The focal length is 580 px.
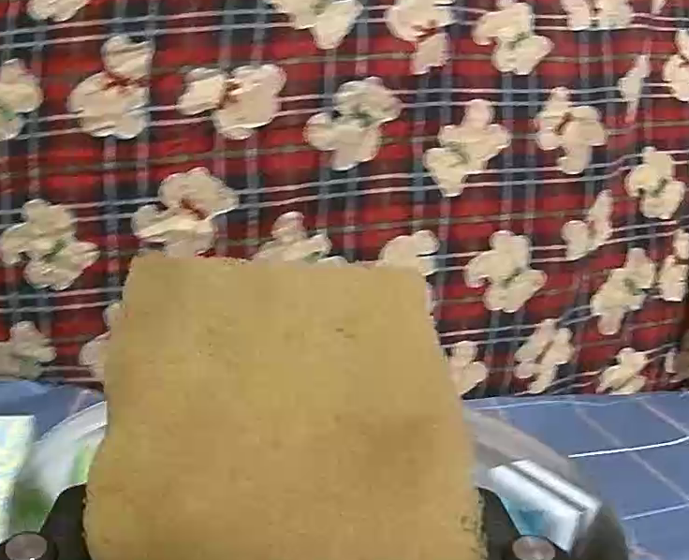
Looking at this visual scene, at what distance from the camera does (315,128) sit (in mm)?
433

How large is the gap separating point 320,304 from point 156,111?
34.9 cm

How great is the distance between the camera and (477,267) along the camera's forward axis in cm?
50.1

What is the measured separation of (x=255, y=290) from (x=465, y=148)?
16.26 inches

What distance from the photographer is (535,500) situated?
24.4cm

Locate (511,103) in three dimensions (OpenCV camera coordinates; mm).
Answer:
(150, -154, 477)

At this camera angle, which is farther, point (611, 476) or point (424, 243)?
point (424, 243)

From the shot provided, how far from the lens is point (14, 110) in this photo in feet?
1.18

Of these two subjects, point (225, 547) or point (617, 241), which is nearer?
point (225, 547)

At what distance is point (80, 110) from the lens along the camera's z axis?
377mm

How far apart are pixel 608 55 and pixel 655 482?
1.234 ft

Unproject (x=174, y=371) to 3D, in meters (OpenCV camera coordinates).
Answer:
(-0.026, 0.014, 0.085)

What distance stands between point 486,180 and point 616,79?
17.1 cm

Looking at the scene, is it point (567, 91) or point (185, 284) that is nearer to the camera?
point (185, 284)

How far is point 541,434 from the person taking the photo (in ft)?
1.50

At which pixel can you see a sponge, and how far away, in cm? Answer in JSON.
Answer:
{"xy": [284, 449], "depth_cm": 7.9}

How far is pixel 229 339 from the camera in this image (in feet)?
0.30

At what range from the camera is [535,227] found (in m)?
0.50
